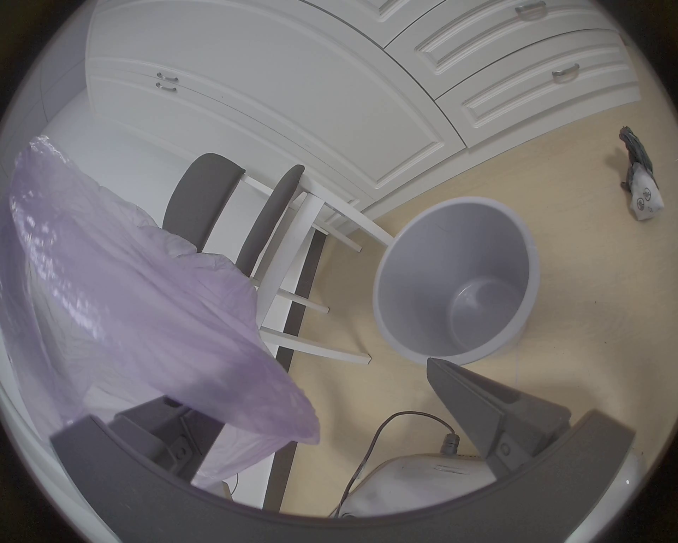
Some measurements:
Q1. So how far away from us is the point at (436, 199) in this picture?
A1. about 57.8 cm

Q2. Find the depth of the point at (302, 268).
A2. about 114.5 cm

Q3. Estimate depth: the point at (271, 190).
A3. about 62.7 cm

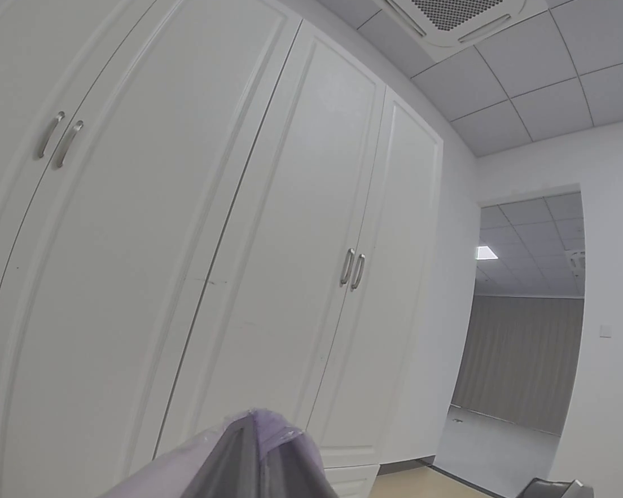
Q4. So how far away from us is the point at (85, 268) in this picture?
A4. about 45.4 cm

Q5. Find the depth of the point at (97, 25).
A5. about 48.0 cm

Q6. Estimate depth: the point at (71, 101).
A6. about 44.9 cm

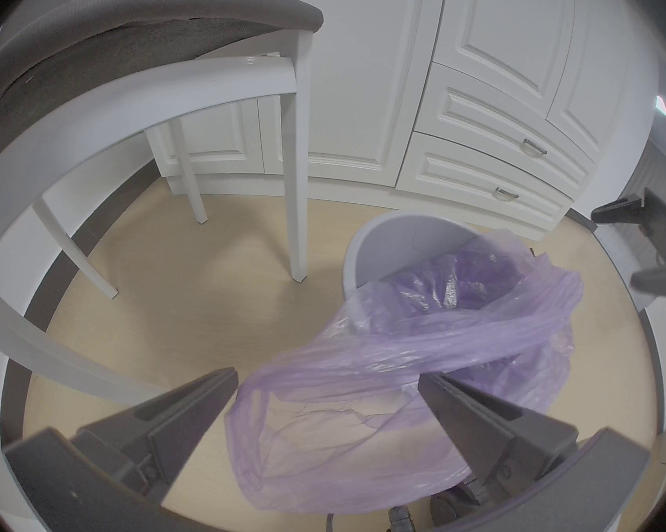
Q7. So how far away from us is the point at (259, 93) in this picture?
A7. about 14.0 cm

Q8. Find the depth of the point at (170, 319).
A8. about 34.3 cm

Q9. Estimate depth: the point at (170, 347).
A9. about 30.7 cm

